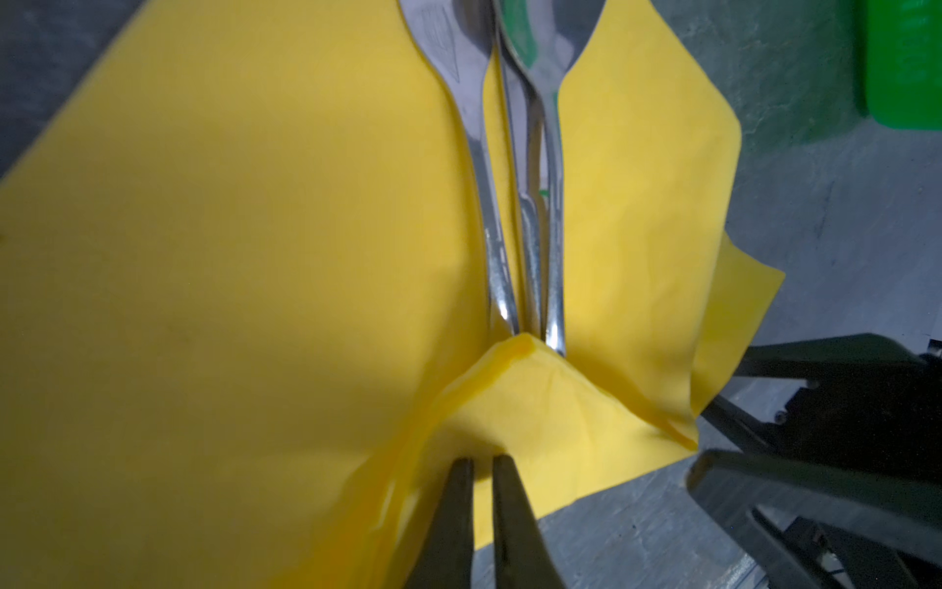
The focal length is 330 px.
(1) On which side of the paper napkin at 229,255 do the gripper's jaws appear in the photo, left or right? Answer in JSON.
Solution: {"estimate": "right"}
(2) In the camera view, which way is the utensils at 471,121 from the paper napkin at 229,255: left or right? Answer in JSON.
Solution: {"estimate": "right"}
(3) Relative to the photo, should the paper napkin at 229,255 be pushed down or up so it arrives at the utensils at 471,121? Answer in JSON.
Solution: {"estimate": "up"}
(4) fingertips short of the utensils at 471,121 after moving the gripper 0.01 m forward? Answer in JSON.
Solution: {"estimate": true}
